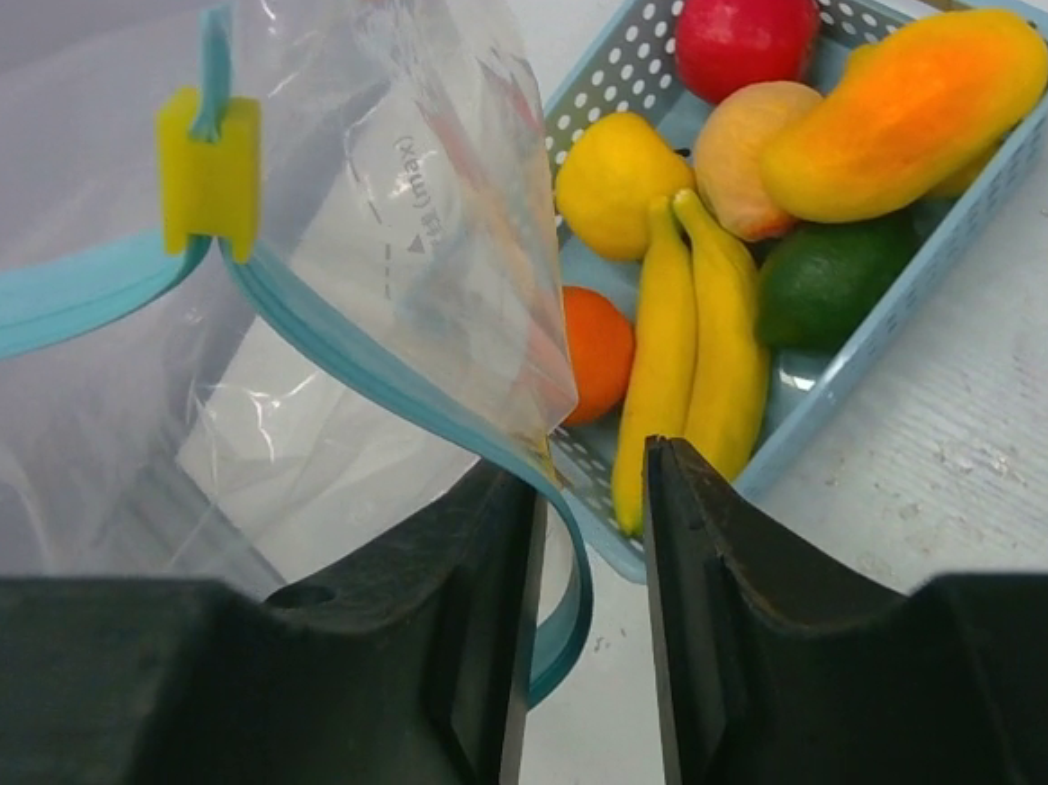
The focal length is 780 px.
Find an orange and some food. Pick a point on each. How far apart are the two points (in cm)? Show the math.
Orange: pixel (600, 332), depth ≈ 40.5 cm
Food: pixel (764, 107), depth ≈ 37.3 cm
Gap in the image plane ≈ 13.3 cm
Depth gap = 40.5 - 37.3 = 3.2 cm
Total distance = sqrt(gap in the image plane^2 + depth gap^2) = sqrt(13.3^2 + 3.2^2) = 13.7 cm
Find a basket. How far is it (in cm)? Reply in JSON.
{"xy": [622, 80], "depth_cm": 43.6}
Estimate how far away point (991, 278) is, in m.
0.39
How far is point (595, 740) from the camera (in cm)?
41.5
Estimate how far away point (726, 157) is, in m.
0.38
